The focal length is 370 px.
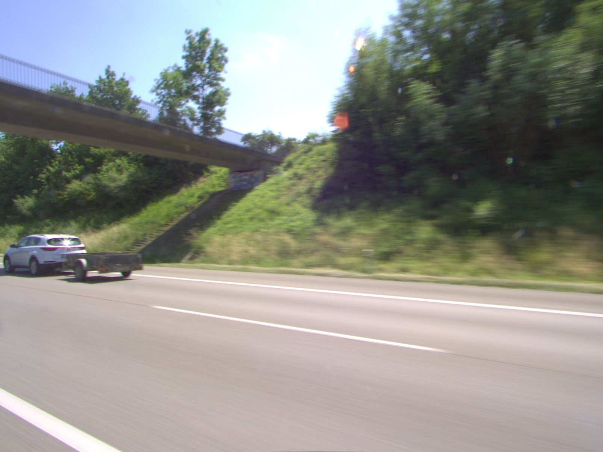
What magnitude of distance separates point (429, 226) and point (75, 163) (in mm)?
42465

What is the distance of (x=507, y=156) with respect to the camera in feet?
63.6

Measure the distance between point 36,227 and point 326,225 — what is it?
36168mm

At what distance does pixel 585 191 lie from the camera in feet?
48.6

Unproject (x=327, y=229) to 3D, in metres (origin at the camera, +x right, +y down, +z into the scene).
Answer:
(1.43, 0.18, 20.15)

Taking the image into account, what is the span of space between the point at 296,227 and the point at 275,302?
13.1m

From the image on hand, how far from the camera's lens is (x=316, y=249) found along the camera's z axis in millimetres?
18879

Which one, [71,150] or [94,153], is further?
[71,150]

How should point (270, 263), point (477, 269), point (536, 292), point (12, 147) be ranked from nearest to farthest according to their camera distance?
point (536, 292) < point (477, 269) < point (270, 263) < point (12, 147)

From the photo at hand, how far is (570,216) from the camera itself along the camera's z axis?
559 inches

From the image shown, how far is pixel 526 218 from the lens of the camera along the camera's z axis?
48.9 ft

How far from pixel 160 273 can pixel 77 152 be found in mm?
45279

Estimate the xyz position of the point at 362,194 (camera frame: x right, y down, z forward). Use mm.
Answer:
(3717, -1820, 22384)

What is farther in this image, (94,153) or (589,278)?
(94,153)

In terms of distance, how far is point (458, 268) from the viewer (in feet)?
45.9

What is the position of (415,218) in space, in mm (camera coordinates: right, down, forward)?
(5486, -331, 17638)

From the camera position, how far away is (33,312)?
7.82 m

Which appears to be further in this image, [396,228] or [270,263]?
[270,263]

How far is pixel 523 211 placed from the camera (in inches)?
606

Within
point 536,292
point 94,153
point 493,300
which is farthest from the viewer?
point 94,153

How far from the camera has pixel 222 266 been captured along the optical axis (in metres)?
18.3

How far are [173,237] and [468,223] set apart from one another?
2040cm

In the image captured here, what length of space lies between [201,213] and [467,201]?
20961mm
